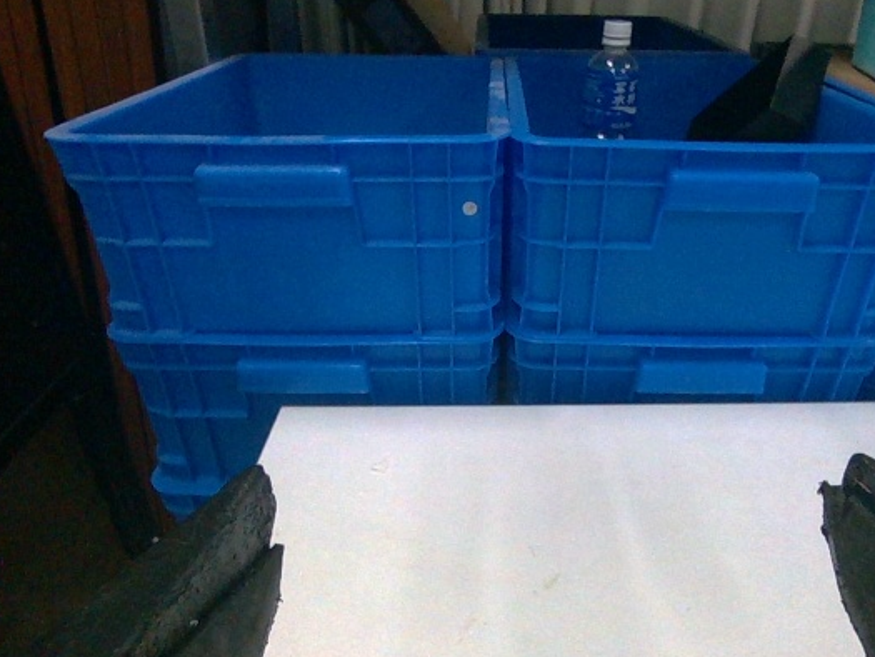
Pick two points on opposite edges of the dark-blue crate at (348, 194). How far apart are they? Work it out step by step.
Actual size ≈ 28.9 cm
Edges: (78, 192), (500, 196)
Apparent size = sqrt((500 - 78)^2 + (196 - 192)^2) = 422 px
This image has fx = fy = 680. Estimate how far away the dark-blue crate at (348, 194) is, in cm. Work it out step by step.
Depth = focal length * actual size / apparent size = 680 * 28.9 / 422 = 46.6 cm
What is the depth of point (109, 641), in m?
0.07
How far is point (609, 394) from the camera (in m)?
0.56
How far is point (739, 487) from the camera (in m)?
0.46
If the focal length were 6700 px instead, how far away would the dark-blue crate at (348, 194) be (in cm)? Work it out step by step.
Depth = focal length * actual size / apparent size = 6700 * 28.9 / 422 = 458.8 cm
